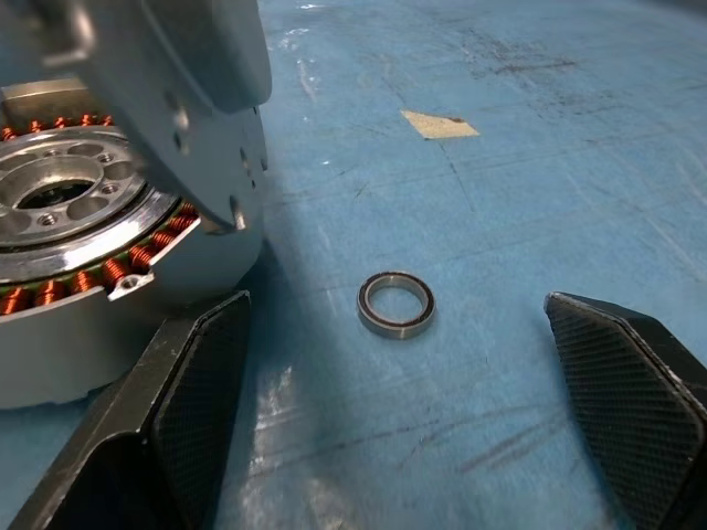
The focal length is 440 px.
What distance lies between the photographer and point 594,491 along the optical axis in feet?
0.280

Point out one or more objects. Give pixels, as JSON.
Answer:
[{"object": "small metal ring", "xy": [396, 303]}]

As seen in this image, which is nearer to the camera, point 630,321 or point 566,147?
point 630,321

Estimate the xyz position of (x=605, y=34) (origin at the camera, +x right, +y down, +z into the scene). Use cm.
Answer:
(17.1, -15.4, 28.4)

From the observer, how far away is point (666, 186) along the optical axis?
161 millimetres

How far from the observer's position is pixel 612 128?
189 millimetres

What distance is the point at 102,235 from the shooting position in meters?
0.091

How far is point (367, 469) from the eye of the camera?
88mm

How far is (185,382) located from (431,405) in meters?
0.056

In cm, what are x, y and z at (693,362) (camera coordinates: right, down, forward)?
(5.3, 1.5, 6.7)

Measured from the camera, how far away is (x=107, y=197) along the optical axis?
100 mm

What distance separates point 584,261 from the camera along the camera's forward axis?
131mm

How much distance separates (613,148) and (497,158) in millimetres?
52

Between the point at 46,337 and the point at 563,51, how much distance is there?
29.5cm

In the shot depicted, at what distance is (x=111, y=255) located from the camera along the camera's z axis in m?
0.089

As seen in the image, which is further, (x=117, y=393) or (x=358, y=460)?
(x=358, y=460)

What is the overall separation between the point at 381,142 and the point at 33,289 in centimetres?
13.0

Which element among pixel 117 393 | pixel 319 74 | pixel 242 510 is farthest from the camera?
pixel 319 74
